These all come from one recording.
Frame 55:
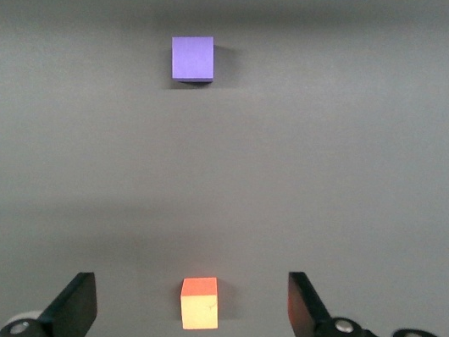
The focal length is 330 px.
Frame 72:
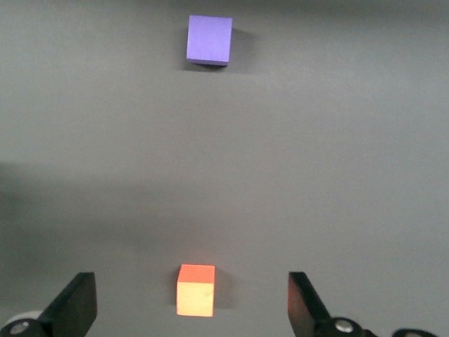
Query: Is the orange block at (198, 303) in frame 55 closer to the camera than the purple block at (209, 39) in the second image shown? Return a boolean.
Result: False
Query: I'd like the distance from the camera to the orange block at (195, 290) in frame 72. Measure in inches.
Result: 21.3 inches.
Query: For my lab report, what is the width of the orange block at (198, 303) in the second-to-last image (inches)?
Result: 2.5 inches.
